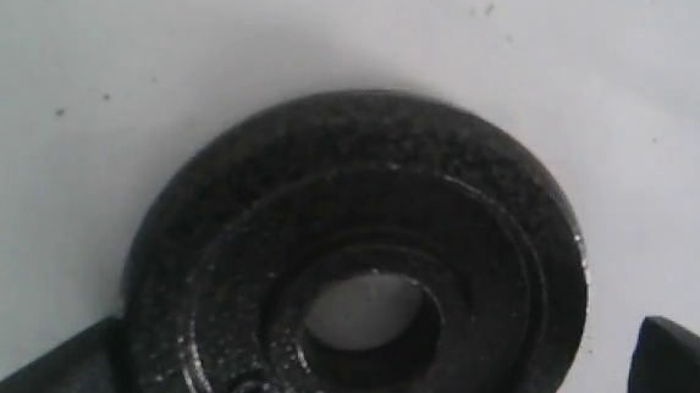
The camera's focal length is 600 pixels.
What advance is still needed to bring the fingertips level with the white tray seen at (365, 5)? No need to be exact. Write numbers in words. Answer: Fourteen millimetres
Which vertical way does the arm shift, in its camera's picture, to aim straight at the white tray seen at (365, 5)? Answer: Up
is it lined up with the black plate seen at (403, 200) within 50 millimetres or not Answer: Yes
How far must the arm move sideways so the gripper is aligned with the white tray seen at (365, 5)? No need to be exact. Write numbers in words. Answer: Left by four millimetres
